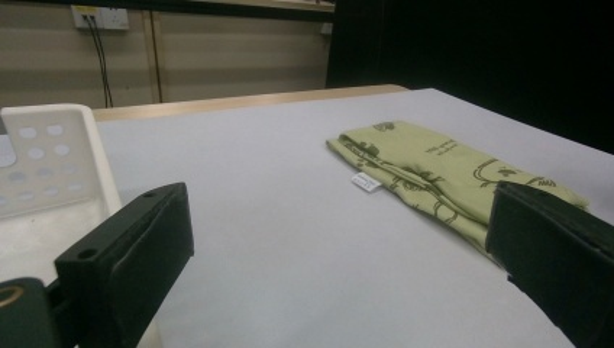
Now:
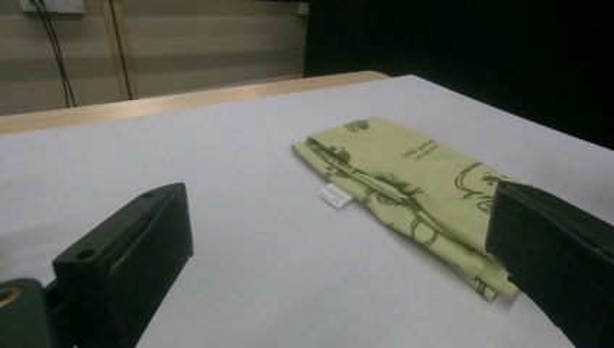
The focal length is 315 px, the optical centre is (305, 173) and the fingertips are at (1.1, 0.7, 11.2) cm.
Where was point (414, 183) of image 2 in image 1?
[436, 172]
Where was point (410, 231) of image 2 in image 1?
[433, 210]
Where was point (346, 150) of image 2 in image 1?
[375, 145]
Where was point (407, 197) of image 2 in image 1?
[430, 184]
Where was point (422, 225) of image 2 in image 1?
[443, 207]
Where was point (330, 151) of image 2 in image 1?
[361, 146]
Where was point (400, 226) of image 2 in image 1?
[424, 207]
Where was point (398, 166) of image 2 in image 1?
[422, 159]
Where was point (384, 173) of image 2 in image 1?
[409, 164]
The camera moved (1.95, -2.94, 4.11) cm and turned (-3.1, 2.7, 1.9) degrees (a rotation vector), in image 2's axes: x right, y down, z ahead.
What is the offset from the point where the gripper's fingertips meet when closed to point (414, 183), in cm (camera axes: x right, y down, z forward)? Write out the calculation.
Same point in image 1: (436, 172)
Lens distortion: small
Corrected for the turn = (436, 172) rotated by (3.1, -2.7, -1.9) degrees = (419, 151)
Shift in y = 151 - 183 = -32 px
Pixels from centre = 151 - 173 = -22 px
Depth = (focal length * move down - pixels from centre * move ahead) / shift = (315 * (-2.94) - (-22) * 4.11) / (-32) = (-926.1 - (-90.42)) / (-32) = -835.68 / (-32) = 26.1 cm
Right of the camera = (x - centre x) * depth / focal length = (414 - 305) * 26.1 / 315 = 9.0 cm
Down from the camera = (y - centre y) * depth / focal length = (183 - 173) * 26.1 / 315 = 0.8 cm
From the fingertips = (right, down, depth) - fingertips = (9.0, 0.8, 26.1) - (1.1, 0.7, 11.2) = (7.9, 0.1, 14.9) cm
Between the fingers? no
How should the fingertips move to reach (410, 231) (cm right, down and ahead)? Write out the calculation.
Same point in image 1: (433, 210)
Lens distortion: small
Corrected for the turn = (433, 210) rotated by (3.1, -2.7, -1.9) degrees = (416, 188)
Shift in y = 188 - 231 = -43 px
Pixels from centre = 188 - 173 = 15 px
Depth = (focal length * move down - pixels from centre * move ahead) / shift = (315 * (-2.94) - 15 * 4.11) / (-43) = (-926.1 - 61.65) / (-43) = -987.75 / (-43) = 23.0 cm
Right of the camera = (x - centre x) * depth / focal length = (410 - 305) * 23.0 / 315 = 7.7 cm
Down from the camera = (y - centre y) * depth / focal length = (231 - 173) * 23.0 / 315 = 4.2 cm
From the fingertips = (right, down, depth) - fingertips = (7.7, 4.2, 23.0) - (1.1, 0.7, 11.2) = (6.6, 3.5, 11.8) cm
Between the fingers? no
